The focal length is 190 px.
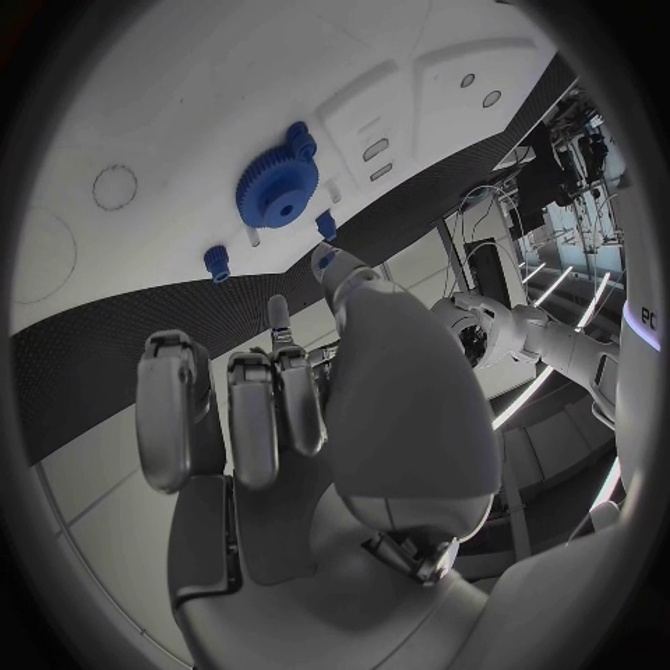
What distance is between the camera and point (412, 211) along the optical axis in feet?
1.38

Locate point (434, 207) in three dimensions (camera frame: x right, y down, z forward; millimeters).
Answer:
(329, -316, 483)

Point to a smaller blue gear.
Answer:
[300, 138]

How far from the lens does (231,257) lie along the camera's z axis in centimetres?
18.2

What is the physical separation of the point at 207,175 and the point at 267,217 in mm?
51

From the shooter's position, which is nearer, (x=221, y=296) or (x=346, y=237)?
(x=221, y=296)

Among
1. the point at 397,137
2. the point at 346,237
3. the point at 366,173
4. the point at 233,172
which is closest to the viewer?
the point at 233,172

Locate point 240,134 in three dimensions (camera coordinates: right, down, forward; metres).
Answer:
(-0.047, -0.086, 0.074)

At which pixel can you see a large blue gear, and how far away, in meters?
[277,191], 0.112 meters

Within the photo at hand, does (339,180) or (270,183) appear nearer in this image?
(270,183)

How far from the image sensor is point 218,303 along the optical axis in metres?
0.29

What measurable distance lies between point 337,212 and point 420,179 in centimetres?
16.1

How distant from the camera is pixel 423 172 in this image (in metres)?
0.23

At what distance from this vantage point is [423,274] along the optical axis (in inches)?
54.49

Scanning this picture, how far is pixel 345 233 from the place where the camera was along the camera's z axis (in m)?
0.34

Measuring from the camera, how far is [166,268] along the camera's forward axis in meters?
0.12

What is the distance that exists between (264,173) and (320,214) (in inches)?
4.76

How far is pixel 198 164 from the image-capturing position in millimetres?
73

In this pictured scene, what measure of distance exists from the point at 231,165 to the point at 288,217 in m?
0.06
